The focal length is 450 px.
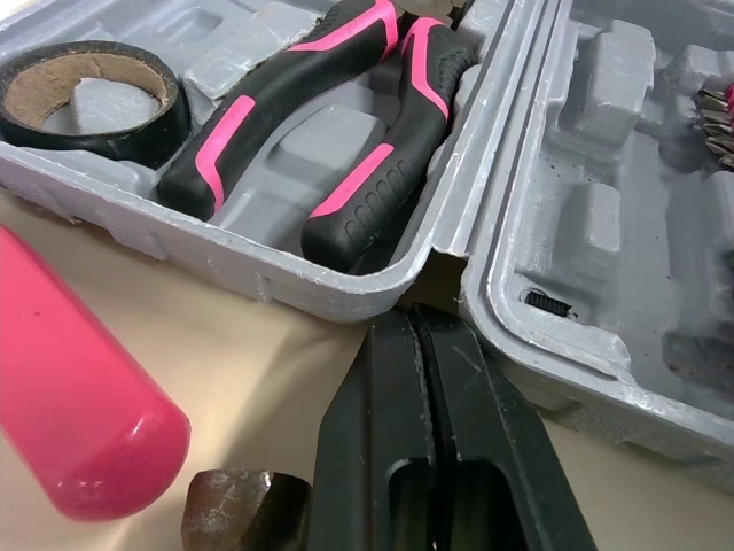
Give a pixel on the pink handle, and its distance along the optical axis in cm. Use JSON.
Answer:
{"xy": [69, 401], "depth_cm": 6.5}

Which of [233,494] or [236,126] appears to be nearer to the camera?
[233,494]

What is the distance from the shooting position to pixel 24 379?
0.218ft

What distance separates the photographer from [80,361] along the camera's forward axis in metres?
0.069

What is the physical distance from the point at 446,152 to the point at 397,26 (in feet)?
0.194

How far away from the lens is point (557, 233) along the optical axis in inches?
4.34

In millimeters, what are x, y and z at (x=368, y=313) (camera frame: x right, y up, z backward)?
(0, -7, -86)

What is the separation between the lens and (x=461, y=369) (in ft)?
0.228

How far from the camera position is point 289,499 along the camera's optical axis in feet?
0.217

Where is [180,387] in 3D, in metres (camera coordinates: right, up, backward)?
(-0.034, -0.020, -0.082)

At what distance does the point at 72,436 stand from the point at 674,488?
0.104 metres

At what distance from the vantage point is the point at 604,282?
0.108m

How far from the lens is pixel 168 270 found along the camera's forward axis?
9.6 cm

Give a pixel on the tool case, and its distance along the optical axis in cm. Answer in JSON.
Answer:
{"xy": [287, 276], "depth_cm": 8.1}

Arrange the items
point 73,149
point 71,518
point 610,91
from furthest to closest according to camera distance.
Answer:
1. point 610,91
2. point 73,149
3. point 71,518

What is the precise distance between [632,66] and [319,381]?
5.59 inches

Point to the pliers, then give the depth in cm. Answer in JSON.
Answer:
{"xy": [287, 100], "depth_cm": 11.4}

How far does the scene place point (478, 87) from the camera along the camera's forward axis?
0.123m

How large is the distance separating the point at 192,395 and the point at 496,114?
98 mm

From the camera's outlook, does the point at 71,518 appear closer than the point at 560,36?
Yes
